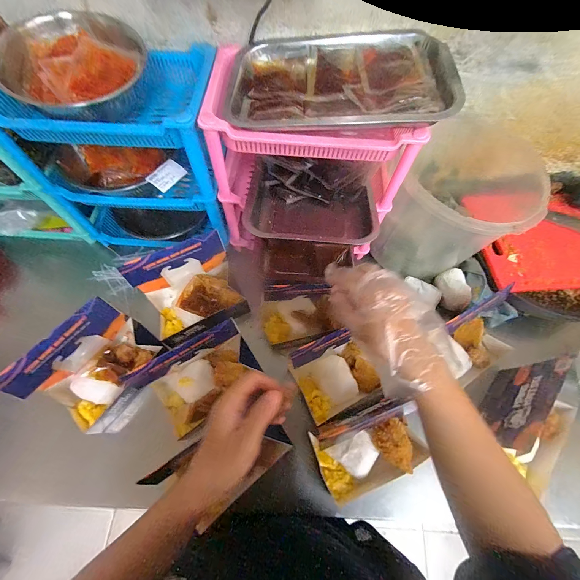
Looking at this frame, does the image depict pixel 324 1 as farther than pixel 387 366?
Yes

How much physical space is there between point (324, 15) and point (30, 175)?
52.7 cm

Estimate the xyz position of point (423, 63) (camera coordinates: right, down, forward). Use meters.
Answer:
(0.192, -0.326, 0.406)

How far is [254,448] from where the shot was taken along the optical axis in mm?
262

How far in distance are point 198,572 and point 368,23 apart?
2.681 feet

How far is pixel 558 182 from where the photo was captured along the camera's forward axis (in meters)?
0.622

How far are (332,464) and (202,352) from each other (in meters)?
0.299

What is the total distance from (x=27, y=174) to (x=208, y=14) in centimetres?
38.0

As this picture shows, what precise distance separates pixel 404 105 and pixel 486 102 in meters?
0.263

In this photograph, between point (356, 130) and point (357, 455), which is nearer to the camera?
point (356, 130)

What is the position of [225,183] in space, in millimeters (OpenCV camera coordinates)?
(-103, -170, 451)

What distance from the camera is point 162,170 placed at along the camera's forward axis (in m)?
0.475

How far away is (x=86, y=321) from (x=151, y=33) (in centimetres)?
45.7

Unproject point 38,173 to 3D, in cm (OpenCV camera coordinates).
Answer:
(-42.1, -19.5, 47.2)

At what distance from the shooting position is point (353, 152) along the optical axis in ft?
1.324

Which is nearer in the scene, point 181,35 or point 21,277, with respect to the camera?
point 181,35

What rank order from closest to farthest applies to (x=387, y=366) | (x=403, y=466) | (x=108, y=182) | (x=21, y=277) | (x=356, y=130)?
(x=387, y=366)
(x=356, y=130)
(x=403, y=466)
(x=108, y=182)
(x=21, y=277)

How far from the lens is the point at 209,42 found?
452mm

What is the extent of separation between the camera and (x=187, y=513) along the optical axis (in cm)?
24.3

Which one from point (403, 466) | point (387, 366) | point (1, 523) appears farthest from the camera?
point (1, 523)

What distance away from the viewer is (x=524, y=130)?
53.5 cm

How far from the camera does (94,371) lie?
0.466m

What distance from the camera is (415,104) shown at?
366mm
